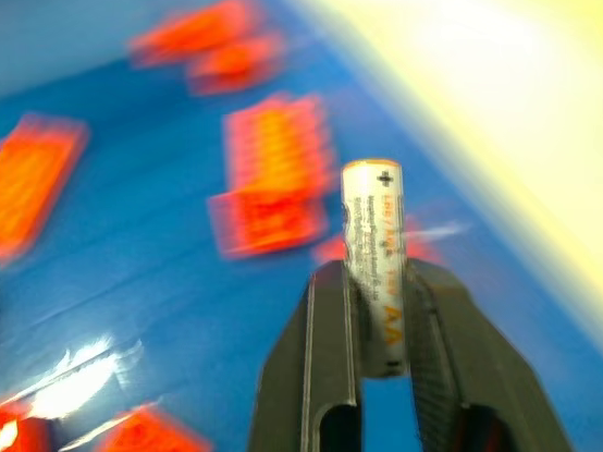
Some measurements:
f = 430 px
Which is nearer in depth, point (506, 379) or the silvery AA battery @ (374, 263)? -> It looks like point (506, 379) is nearer.
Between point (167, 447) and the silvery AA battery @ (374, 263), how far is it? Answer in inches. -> Roughly 4.5 in in a straight line.
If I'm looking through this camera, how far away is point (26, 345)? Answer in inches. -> 6.8 in from the camera.
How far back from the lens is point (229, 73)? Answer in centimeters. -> 24.6 cm, roughly.
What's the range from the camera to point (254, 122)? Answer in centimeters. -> Roughly 22.6 cm from the viewpoint.
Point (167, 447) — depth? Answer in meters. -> About 0.152 m from the camera.
